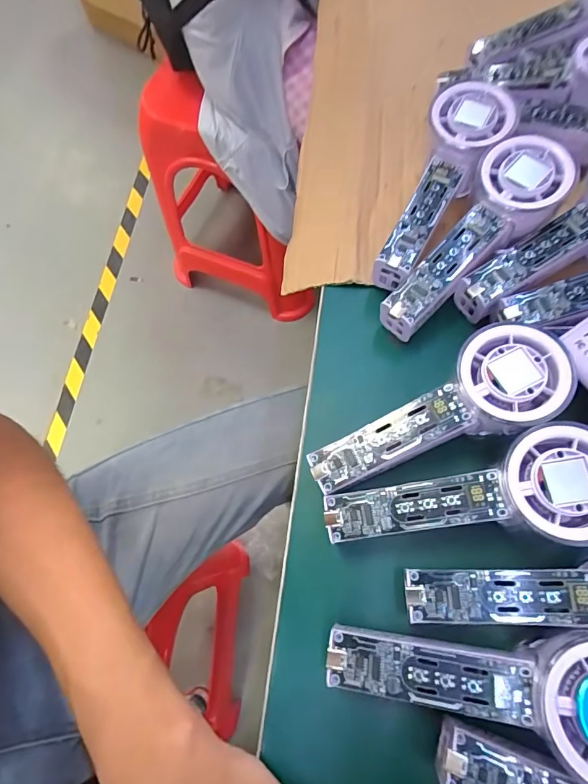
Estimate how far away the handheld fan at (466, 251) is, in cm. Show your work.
Opposite edges: (552, 141), (402, 341)
Actual span ~ 16.2 cm
Span in pixels = sqrt((552 - 402)**2 + (341 - 141)**2) = 250 px
Focal length ~ 440 px
Distance = focal length * actual span / span in pixels = 440 * 16.2 / 250 = 28.5 cm
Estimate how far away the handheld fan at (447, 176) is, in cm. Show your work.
Opposite edges: (508, 95), (373, 283)
Actual span ~ 15.9 cm
Span in pixels = sqrt((508 - 373)**2 + (283 - 95)**2) = 231 px
Distance = focal length * actual span / span in pixels = 440 * 15.9 / 231 = 30.3 cm
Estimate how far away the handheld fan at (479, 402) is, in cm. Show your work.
Opposite edges: (306, 458), (574, 368)
Actual span ~ 16.0 cm
Span in pixels = sqrt((574 - 306)**2 + (458 - 368)**2) = 283 px
Distance = focal length * actual span / span in pixels = 440 * 16.0 / 283 = 24.9 cm
